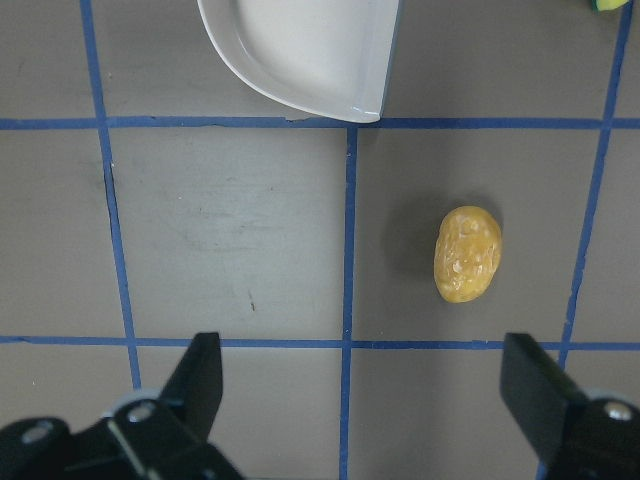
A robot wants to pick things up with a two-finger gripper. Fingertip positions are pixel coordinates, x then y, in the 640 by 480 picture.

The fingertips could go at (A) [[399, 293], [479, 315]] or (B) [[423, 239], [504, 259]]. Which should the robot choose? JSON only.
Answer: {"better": "B", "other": "slips"}

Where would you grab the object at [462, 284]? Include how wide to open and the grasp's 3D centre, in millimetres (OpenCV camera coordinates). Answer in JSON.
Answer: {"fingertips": [[423, 240], [501, 265]], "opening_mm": 83, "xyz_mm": [137, 14, 457]}

